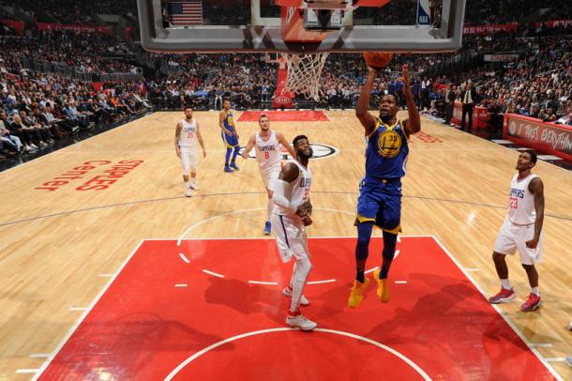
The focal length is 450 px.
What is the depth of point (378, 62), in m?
3.97
